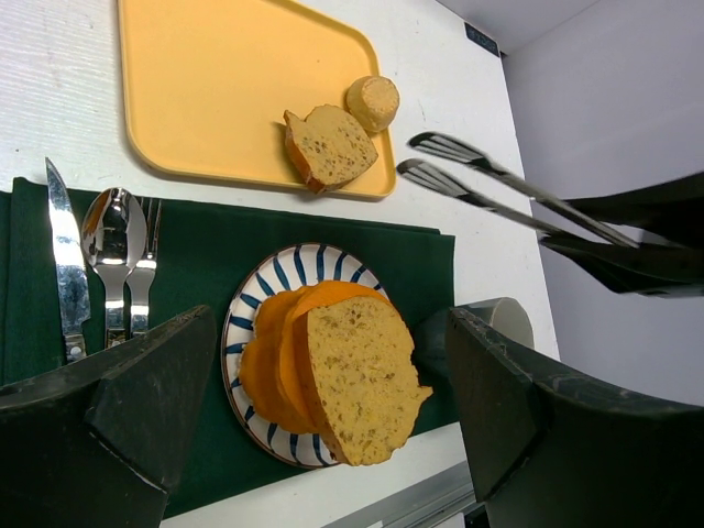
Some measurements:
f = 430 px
### So how far is the spot at pixel <517, 439> from the spot at pixel <246, 125>? I need it in centimetres. A rough figure will do. Leave out the unit.
39

### Given the spot at pixel <483, 19> and the spot at pixel <517, 439>, return the one farther from the camera.
spot at pixel <483, 19>

### distance the spot at pixel <43, 452> and the spot at pixel <617, 44>
I need it in centimetres. A rough figure will do. Leave out the unit.
94

### How far away from the viewer does the spot at pixel <43, 452> sit? I need it in centimetres. A rough figure will do. Leave out the unit.
6

